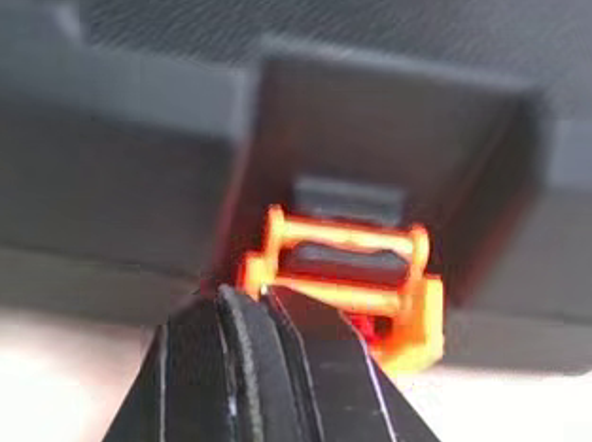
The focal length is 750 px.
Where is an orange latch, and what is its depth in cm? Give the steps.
Pixel: (400, 320)
Endpoints: (267, 221), (441, 321)
Apparent size = √((441 - 267)² + (321 - 221)²) = 201 px
Actual size ≈ 2.8 cm
Distance = focal length · actual size / apparent size = 750 · 2.8 / 201 = 10.4 cm
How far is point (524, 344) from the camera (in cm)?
12.5
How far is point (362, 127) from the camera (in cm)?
9.6
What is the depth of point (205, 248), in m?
0.11
